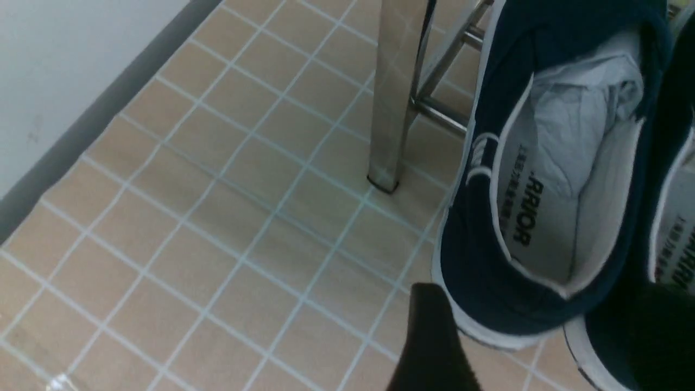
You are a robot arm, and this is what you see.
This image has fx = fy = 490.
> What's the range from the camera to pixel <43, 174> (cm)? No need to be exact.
Roughly 35 centimeters.
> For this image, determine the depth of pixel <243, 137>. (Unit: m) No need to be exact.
It's roughly 0.36 meters from the lens.
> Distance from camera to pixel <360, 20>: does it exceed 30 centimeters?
Yes
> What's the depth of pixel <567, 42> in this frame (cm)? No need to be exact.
I'd say 23 centimeters.
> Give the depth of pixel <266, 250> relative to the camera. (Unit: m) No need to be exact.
Pixel <266, 250> sits about 0.33 meters away.
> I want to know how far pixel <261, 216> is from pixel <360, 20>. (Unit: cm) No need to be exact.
Looks like 19 centimeters.
